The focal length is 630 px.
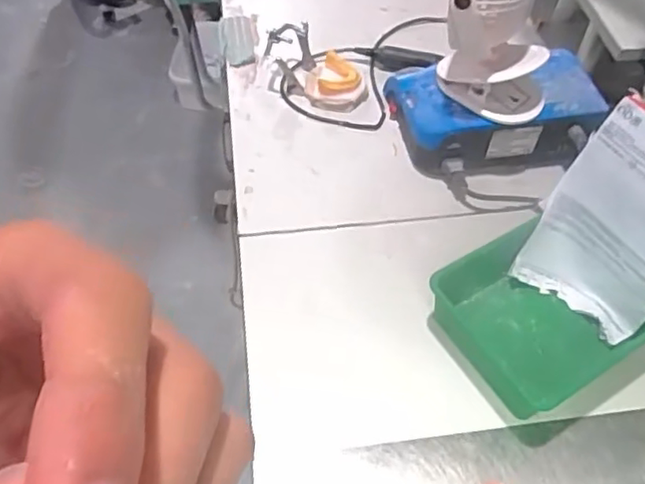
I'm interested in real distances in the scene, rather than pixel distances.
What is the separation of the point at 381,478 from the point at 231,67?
555mm

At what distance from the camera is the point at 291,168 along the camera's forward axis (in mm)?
731

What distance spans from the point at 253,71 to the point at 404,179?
10.44 inches

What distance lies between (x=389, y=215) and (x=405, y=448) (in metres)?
0.260

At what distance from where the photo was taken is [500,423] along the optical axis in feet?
1.857

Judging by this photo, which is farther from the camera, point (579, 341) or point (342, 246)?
point (342, 246)

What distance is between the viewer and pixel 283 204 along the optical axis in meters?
0.705

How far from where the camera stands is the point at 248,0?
0.961 metres

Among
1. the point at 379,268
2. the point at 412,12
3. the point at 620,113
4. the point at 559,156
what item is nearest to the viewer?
the point at 620,113

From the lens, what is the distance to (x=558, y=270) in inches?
25.20

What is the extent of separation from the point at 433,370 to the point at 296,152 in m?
0.309

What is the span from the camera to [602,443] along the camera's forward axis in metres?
0.562

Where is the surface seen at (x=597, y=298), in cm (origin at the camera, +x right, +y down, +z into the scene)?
(27.5, 5.6, 62.3)

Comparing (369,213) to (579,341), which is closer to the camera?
(579,341)

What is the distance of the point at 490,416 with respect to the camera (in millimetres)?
570

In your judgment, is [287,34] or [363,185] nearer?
[363,185]

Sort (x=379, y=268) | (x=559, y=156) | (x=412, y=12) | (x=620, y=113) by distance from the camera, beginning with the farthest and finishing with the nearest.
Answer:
(x=412, y=12) > (x=559, y=156) > (x=379, y=268) > (x=620, y=113)

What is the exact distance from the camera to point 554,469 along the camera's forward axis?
0.549 metres

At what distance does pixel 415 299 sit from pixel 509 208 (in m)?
0.165

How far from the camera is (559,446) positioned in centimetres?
55.9

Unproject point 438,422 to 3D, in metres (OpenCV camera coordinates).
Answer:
(0.105, 0.163, 0.566)

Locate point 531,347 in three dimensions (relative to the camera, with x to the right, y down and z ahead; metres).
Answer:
(0.204, 0.102, 0.607)

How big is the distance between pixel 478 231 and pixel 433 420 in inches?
8.90
